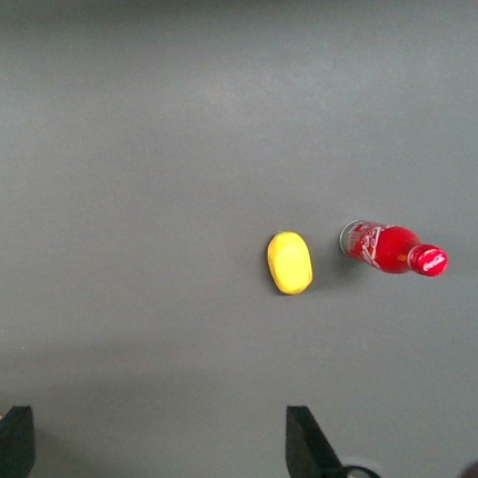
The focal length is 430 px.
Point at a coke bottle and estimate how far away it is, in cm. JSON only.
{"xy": [392, 249], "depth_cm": 42.8}
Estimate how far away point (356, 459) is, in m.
0.62
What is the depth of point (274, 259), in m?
0.54
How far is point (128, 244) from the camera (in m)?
0.57
